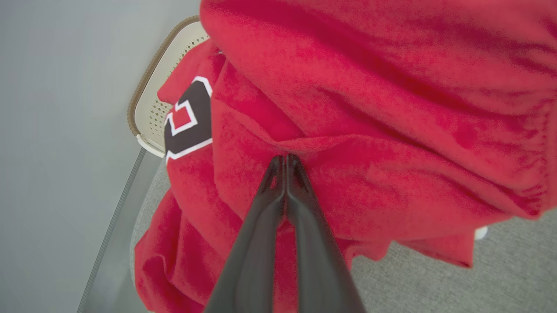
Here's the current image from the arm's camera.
sensor-to-cream perforated basket at [149, 108] distance (centimetres):
47.3
sensor-to-pixel [74, 203] distance (centimetres):
39.6
sensor-to-pixel [186, 184] distance (centimetres):
11.6
sensor-to-pixel [128, 142] distance (centimetres):
47.1
